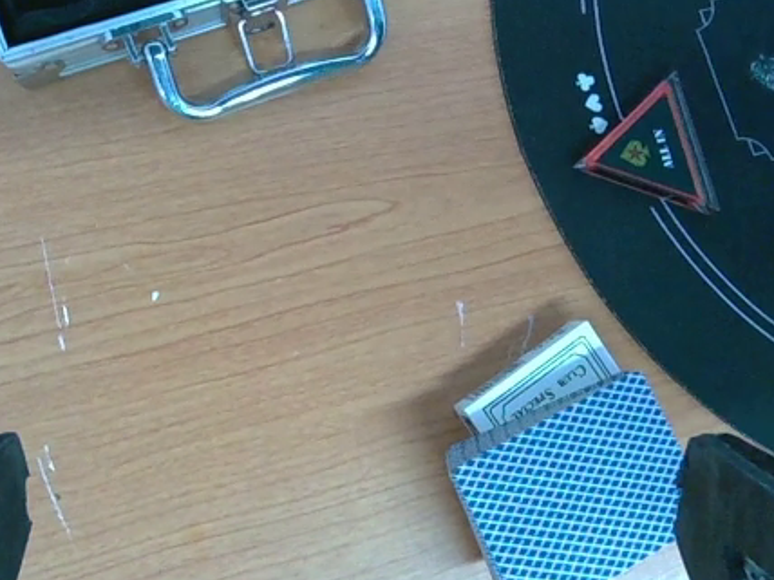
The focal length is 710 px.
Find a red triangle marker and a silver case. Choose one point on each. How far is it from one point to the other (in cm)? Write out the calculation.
Red triangle marker: pixel (650, 156), depth ≈ 32.7 cm
Silver case: pixel (252, 4), depth ≈ 28.6 cm
Offset across the image ≈ 18.8 cm
Depth offset = 32.7 - 28.6 = 4.1 cm
Straight-line distance = √(offset across the image² + depth offset²) = √(18.8² + 4.1²) = 19.2 cm
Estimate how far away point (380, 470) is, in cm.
29.0
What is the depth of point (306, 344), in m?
0.295
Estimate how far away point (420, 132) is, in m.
0.320
